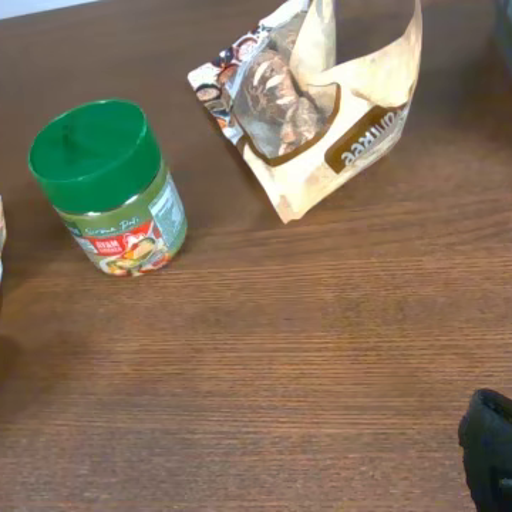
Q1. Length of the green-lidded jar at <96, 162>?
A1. I make the green-lidded jar at <96, 162> about 0.100 meters.

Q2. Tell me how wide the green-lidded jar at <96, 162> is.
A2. roughly 0.061 meters

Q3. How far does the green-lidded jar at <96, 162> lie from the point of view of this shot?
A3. 0.228 meters from the camera.

